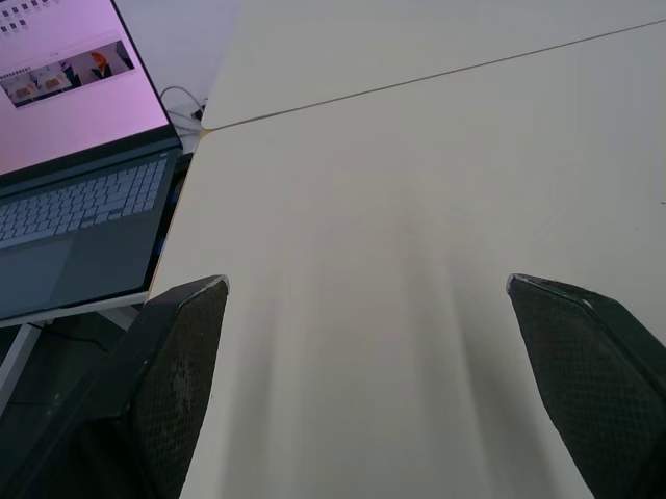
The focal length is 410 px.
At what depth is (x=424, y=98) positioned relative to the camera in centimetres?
25.7

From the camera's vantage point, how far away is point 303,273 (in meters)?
0.20

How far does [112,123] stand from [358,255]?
0.57 meters

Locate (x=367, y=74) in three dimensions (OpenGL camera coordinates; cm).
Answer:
(2.3, 12.7, -29.4)

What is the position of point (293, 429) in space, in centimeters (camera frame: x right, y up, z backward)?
(-1.5, -6.5, -15.0)

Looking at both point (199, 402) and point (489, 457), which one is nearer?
point (199, 402)

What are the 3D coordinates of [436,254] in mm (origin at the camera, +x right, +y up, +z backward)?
(44, -1, -180)

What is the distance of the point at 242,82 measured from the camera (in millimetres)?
347

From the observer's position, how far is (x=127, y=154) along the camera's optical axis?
638 mm

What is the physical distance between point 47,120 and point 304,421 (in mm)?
668

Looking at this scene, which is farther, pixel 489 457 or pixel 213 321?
pixel 489 457

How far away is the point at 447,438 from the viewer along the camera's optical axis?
132 mm

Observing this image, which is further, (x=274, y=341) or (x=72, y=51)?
(x=72, y=51)

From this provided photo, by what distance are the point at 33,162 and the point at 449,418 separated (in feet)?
2.44

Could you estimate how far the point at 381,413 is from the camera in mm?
144

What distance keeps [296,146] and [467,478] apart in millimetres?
209

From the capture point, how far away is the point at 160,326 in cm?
6.7

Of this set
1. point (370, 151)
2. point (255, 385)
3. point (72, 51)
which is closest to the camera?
point (255, 385)

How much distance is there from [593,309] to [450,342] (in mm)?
86

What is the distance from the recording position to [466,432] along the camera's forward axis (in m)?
0.13

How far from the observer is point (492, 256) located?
0.17 m

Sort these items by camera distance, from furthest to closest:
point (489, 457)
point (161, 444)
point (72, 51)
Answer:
point (72, 51)
point (489, 457)
point (161, 444)

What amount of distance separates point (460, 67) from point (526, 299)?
221 mm
